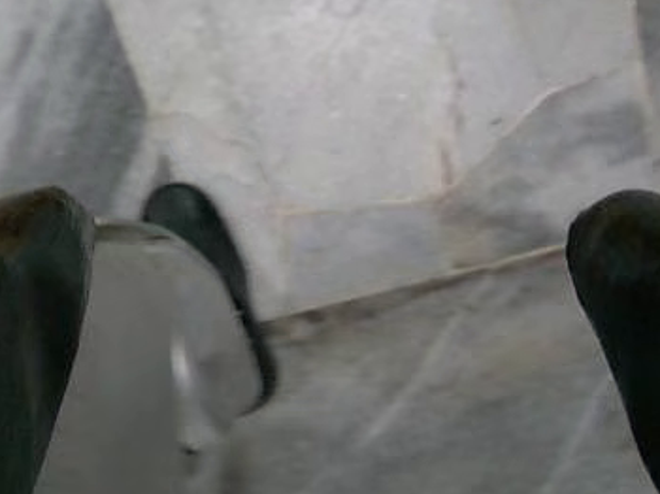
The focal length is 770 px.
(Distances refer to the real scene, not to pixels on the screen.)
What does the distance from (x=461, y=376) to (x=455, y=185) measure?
160 millimetres

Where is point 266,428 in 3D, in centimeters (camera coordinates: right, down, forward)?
(-5.3, 15.0, 64.8)

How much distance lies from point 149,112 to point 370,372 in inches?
11.11

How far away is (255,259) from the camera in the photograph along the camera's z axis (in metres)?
0.631

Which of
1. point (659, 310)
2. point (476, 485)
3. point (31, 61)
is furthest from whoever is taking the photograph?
point (476, 485)

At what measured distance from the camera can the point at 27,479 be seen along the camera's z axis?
8.0cm

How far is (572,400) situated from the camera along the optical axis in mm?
670

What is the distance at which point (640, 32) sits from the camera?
64.2 cm

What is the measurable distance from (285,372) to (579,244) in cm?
55.7

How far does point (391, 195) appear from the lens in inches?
25.05

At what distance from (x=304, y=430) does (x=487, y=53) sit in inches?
13.73

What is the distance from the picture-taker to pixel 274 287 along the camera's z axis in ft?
2.085

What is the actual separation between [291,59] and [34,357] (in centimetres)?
55.8

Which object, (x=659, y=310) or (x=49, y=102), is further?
(x=49, y=102)

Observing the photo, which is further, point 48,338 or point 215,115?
point 215,115

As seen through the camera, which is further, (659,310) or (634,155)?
(634,155)

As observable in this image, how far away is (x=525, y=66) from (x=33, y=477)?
61.1 cm

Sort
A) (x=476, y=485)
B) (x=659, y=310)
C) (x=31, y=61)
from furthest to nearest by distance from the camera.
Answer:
(x=476, y=485) → (x=31, y=61) → (x=659, y=310)

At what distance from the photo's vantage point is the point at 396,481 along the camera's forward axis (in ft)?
2.177

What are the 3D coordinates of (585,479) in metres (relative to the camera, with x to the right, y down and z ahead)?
(0.217, 0.196, 0.680)

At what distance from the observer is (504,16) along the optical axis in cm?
62.7

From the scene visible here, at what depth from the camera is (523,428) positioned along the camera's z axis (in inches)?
26.32

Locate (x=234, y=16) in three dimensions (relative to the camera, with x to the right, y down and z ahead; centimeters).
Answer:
(-7.7, -18.8, 60.5)
